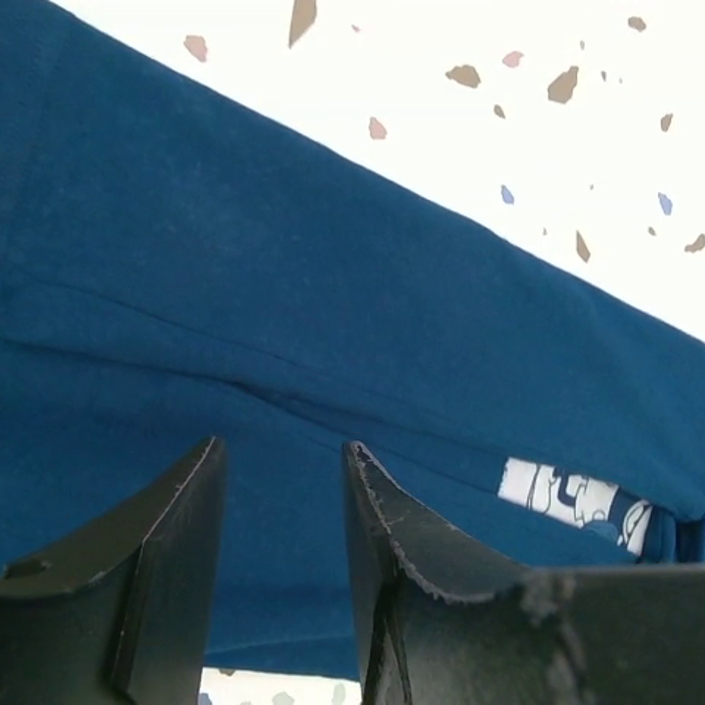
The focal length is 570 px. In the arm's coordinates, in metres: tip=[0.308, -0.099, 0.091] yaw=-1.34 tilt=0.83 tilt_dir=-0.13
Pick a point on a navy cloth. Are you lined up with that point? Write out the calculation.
Navy cloth: at (129, 270)
Going straight down, the gripper lands at: (215, 404)
Error right in the image ~ -0.031 m
Error up in the image ~ 0.050 m
Image right, in the arm's axes = (cos(yaw), sin(yaw)) = (cos(-1.34), sin(-1.34)) = (0.229, -0.973)
Image up, in the arm's axes = (-sin(yaw), cos(yaw)) = (0.973, 0.229)
Move = error right * image right + error up * image up = -0.031 * (0.229, -0.973) + 0.050 * (0.973, 0.229) = (0.042, 0.042) m
Goal = tip + move = (0.308, -0.099) + (0.042, 0.042) = (0.350, -0.057) m
Distance to move = sqrt(0.042**2 + 0.042**2) = 0.059 m
Lined up (within 0.02 m)? 0.059 >= 0.02, so no
